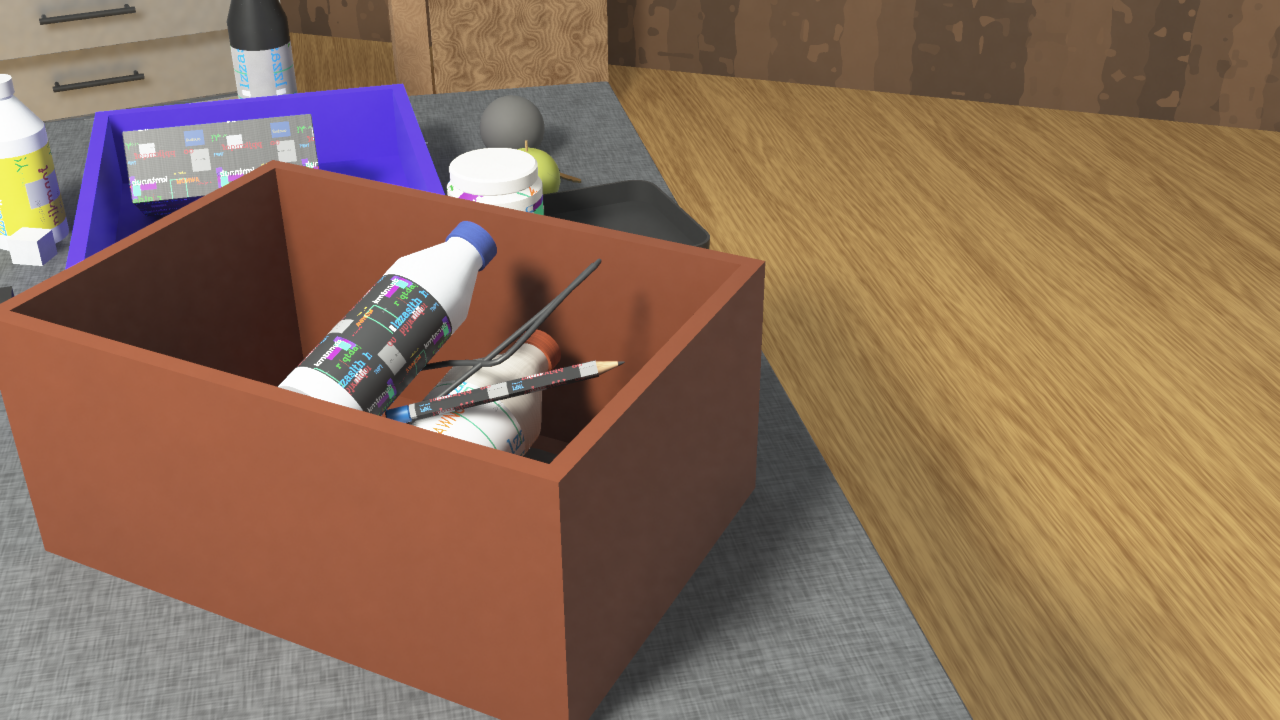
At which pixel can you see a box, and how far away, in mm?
(209, 157), 1239 mm

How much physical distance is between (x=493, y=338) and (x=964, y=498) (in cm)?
143.4

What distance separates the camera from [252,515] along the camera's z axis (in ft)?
2.513

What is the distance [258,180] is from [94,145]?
39.7cm

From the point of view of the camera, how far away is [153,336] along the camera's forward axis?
91.0cm

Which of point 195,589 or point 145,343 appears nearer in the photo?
point 195,589

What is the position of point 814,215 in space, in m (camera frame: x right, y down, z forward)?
(0.401, -0.332, 3.186)

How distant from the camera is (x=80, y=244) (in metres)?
1.096

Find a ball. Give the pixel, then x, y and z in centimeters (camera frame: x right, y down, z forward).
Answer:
(511, 123), at (-12.9, -23.8, 139.4)

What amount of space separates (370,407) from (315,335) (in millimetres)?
283

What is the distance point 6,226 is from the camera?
1247mm

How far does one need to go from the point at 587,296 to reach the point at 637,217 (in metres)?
0.410

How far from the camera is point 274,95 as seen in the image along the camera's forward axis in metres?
1.418

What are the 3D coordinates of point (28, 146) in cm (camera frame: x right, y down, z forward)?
(-53.9, -18.8, 122.2)

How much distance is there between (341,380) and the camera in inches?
30.31

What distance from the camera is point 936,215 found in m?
3.182

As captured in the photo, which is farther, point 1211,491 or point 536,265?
point 1211,491

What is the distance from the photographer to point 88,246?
43.46 inches

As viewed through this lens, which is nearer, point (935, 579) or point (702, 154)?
point (935, 579)
